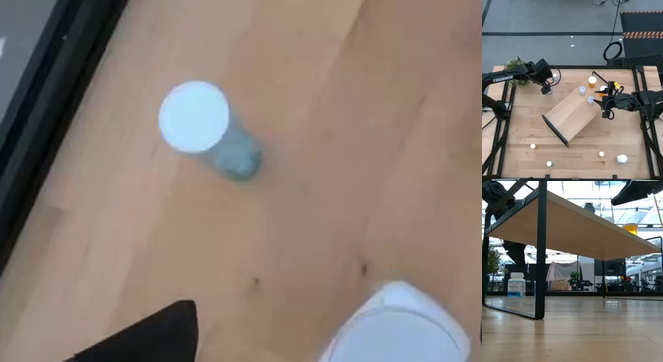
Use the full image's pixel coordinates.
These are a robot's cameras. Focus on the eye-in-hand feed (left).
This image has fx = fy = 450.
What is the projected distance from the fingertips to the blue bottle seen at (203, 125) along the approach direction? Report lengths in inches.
2.7 in.
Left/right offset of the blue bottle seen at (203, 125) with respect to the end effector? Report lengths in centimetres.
Left by 4.4 cm.
